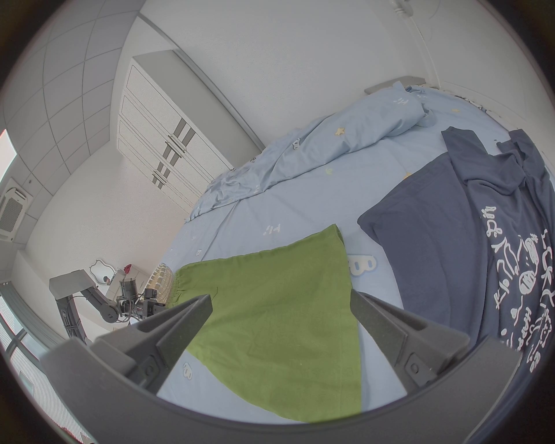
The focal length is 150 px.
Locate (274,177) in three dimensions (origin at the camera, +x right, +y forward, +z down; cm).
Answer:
(-0.8, 54.3, -16.9)

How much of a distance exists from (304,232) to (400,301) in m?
0.210

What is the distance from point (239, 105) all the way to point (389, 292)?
1.773 meters

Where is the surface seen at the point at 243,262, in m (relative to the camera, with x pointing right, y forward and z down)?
(-0.075, 0.329, 0.089)

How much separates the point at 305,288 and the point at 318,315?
0.043 m

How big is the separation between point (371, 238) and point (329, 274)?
0.089m

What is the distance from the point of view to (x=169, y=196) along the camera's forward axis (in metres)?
2.089

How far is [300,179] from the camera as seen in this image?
0.469m

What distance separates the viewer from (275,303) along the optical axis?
21.8 centimetres

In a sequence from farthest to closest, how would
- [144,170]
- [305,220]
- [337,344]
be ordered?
[144,170]
[305,220]
[337,344]

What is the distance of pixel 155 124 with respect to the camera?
3.492ft

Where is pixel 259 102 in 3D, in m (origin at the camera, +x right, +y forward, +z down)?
(-0.170, 1.208, -1.156)

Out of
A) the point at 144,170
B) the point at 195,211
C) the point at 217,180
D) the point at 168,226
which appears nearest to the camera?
the point at 195,211

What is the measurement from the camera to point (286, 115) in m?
1.248

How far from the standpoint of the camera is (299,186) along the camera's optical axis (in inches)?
17.44

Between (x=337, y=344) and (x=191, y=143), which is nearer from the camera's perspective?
(x=337, y=344)

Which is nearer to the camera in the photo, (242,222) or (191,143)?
(242,222)

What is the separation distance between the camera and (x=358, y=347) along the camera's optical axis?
0.126 m

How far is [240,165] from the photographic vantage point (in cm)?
135.8

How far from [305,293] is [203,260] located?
1.445 ft

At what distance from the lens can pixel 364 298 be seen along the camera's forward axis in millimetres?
71

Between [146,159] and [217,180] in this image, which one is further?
[146,159]

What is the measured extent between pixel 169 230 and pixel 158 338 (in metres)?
3.135
